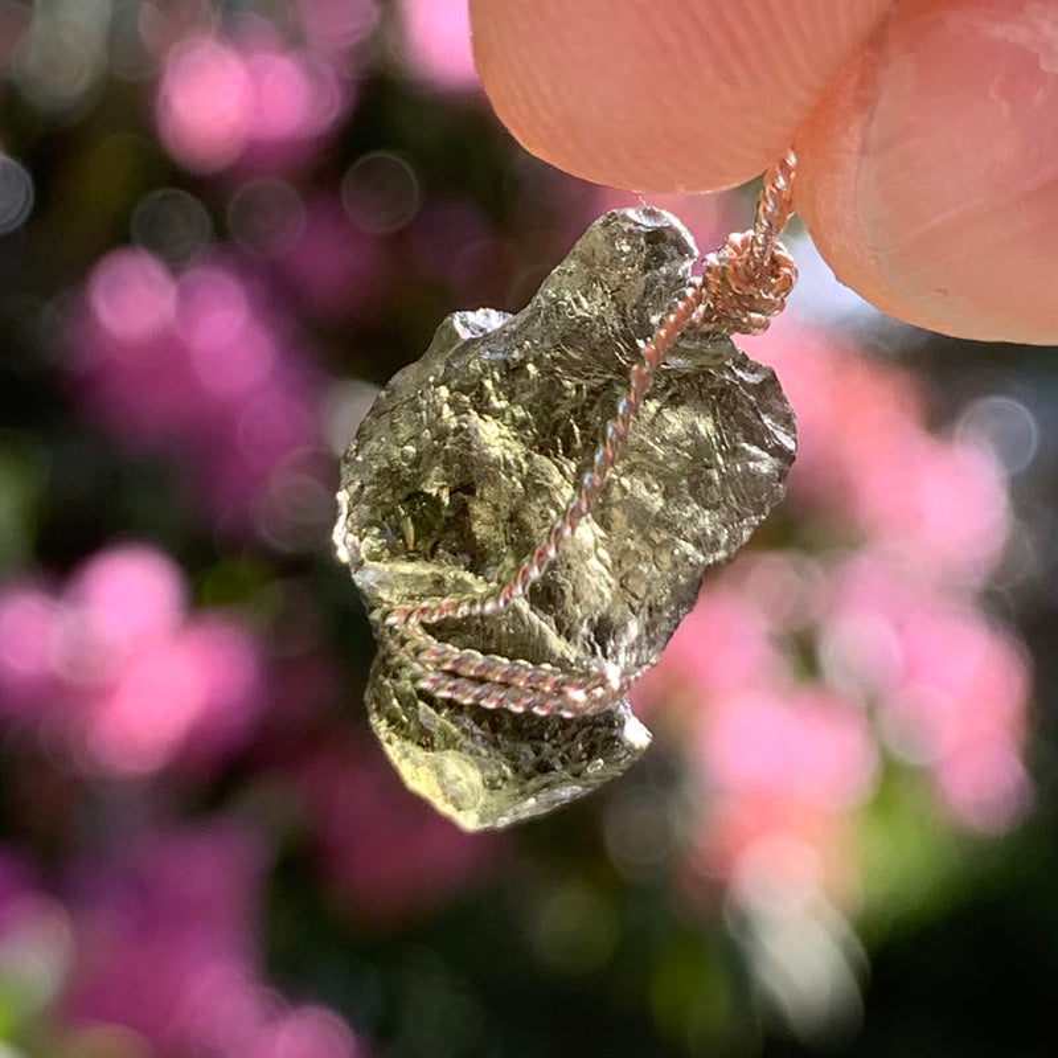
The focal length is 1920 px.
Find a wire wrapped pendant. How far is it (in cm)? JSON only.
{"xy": [562, 508], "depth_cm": 5.7}
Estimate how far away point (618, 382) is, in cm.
5.8
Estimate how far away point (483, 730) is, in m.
0.058
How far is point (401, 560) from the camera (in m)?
0.058
